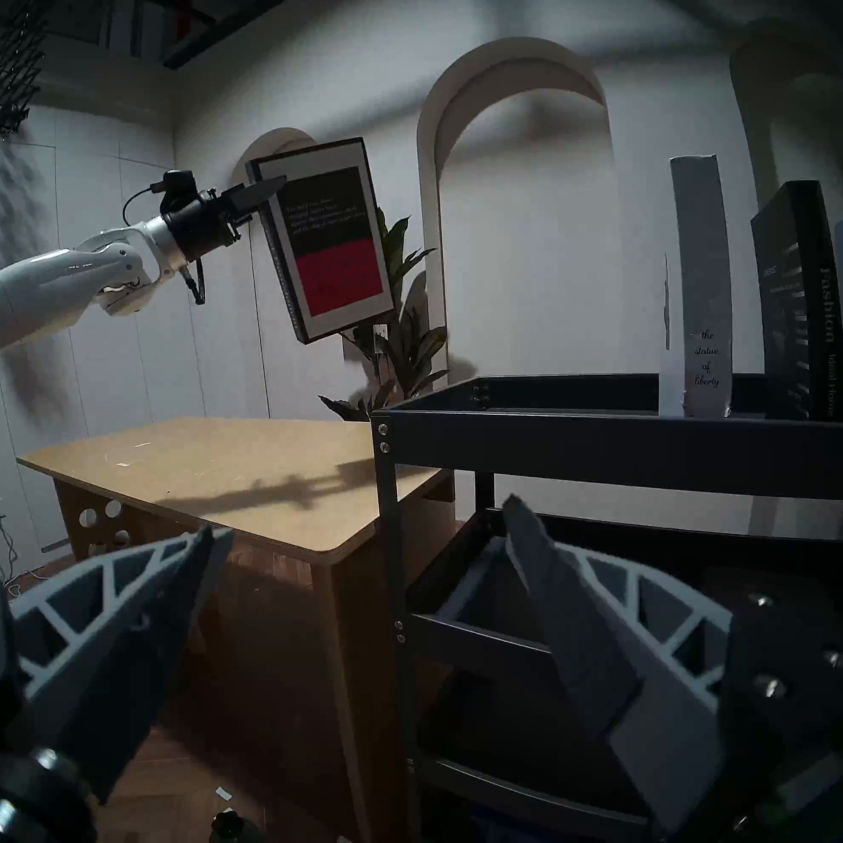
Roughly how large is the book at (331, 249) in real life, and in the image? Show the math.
Actual size ≈ 26.3 cm
Edge pixels: (303, 148), (353, 325)
Size in the image = √((353 - 303)² + (325 - 148)²) = 184 px
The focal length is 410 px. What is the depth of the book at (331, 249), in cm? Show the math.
Distance from the camera = focal length × actual size / size in the image = 410 × 26.3 / 184 = 58.6 cm
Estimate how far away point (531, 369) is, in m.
1.85
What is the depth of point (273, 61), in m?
2.01
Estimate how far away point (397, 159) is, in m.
1.78
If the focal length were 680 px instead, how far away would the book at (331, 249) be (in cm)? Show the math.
Distance from the camera = focal length × actual size / size in the image = 680 × 26.3 / 184 = 97.2 cm
